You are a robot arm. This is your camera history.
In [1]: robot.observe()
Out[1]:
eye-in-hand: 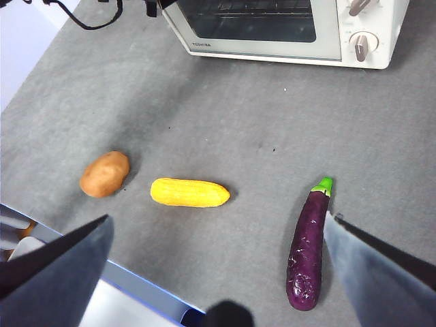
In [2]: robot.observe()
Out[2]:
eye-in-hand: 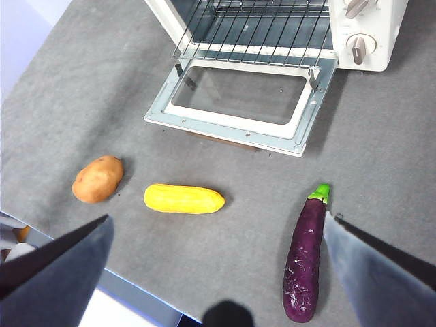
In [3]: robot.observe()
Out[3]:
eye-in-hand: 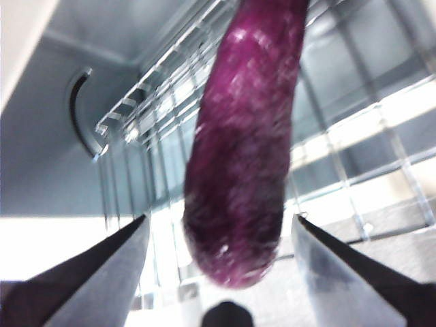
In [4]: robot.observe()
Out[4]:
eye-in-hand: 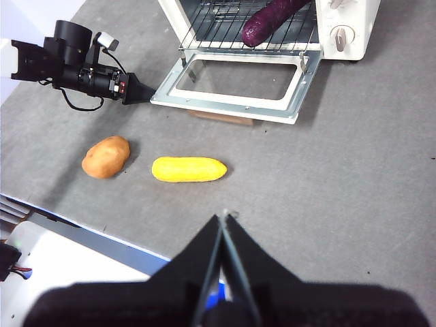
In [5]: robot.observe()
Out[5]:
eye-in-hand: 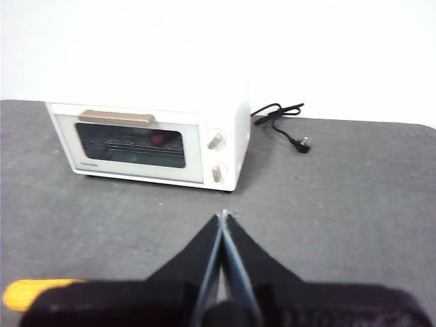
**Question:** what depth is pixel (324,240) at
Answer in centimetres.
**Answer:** About 53.9 centimeters from the camera.

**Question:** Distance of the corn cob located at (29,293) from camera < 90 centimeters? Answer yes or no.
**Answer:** yes

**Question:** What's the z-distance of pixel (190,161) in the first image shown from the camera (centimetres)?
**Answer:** Its depth is about 53.0 centimeters.

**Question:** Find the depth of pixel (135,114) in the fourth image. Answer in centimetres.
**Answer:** 66.3 centimeters from the camera.

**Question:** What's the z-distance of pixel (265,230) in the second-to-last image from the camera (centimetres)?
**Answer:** Somewhere near 45.0 centimeters.

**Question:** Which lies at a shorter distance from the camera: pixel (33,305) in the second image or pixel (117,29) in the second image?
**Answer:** Pixel (33,305) in the second image is closer.

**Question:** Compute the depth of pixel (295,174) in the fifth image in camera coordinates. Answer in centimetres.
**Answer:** Close to 68.7 centimeters.

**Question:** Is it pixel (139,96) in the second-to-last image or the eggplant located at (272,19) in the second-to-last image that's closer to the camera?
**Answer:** The eggplant located at (272,19) in the second-to-last image is nearer.

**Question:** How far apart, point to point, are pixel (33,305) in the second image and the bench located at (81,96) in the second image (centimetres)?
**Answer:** Around 70.8 centimeters.

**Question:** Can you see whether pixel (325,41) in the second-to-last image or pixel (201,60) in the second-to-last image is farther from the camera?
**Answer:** Probably pixel (201,60) in the second-to-last image.

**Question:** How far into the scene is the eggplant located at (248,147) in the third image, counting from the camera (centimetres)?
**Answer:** 11.1 centimeters, roughly.

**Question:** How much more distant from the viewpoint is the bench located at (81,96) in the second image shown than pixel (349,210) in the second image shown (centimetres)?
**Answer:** Roughly 30.7 centimeters.

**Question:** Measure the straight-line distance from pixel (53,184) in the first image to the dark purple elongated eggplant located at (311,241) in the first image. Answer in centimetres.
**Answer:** About 52.5 centimeters apart.

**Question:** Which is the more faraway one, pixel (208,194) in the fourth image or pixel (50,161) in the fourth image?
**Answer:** I think pixel (50,161) in the fourth image.

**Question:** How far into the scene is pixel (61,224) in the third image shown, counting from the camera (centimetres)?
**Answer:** Roughly 24.1 centimeters from the viewpoint.

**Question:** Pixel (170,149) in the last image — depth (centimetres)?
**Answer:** Looks like 59.2 centimeters.

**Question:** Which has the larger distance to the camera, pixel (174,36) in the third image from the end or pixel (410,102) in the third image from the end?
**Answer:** Pixel (174,36) in the third image from the end lies farther out.

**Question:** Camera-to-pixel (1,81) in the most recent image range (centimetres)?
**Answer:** Looks like 100.2 centimeters.

